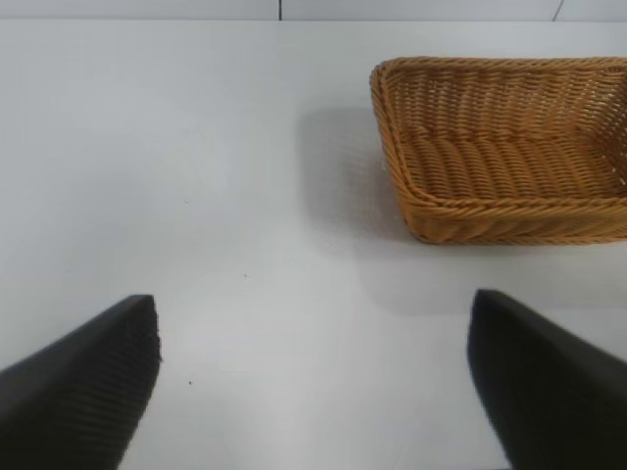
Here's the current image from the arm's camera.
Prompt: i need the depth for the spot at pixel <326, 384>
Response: 36.9 cm

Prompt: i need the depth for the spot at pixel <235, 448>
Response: 33.7 cm

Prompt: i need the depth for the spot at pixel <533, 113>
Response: 51.8 cm

